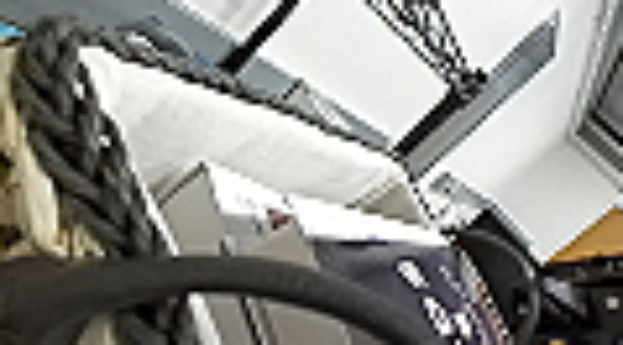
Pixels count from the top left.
Can you tell how far point (164, 13) is from the camera? Reply in plain English.

About 0.75 m from the camera.

How far does point (536, 13) lie from the point of view of this shot? Reply in plain English.

I'd estimate 1.51 m.

camera to point (520, 196) distance pls
Reply in plain English.

Maybe 3.82 m.

Compare the depth of point (547, 175) and point (484, 2). Which is farther? Reply in plain English.

Point (547, 175).

